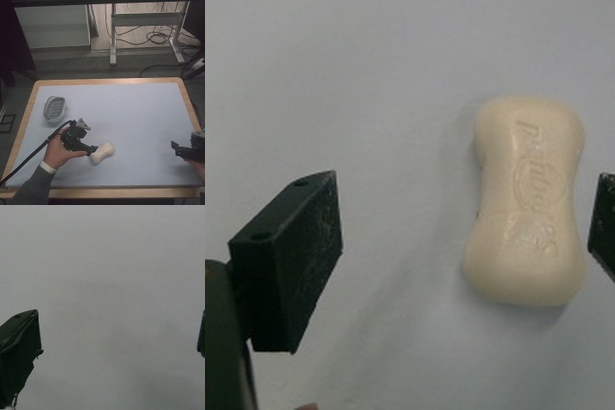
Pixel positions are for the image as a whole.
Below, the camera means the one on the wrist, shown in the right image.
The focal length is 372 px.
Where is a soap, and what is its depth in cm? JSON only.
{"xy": [526, 200], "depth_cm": 15.0}
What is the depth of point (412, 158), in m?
0.184
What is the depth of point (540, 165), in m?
0.154
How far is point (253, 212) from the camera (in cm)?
17.1
